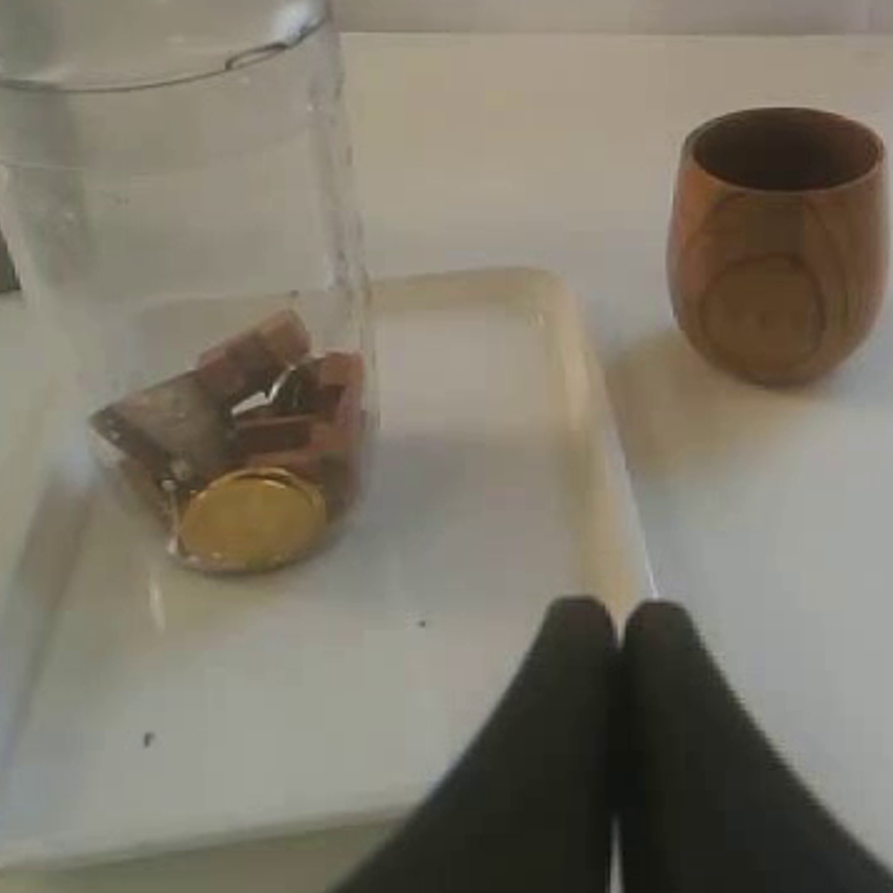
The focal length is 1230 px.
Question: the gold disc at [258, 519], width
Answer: 4.2 centimeters

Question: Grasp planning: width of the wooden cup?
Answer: 7.5 centimeters

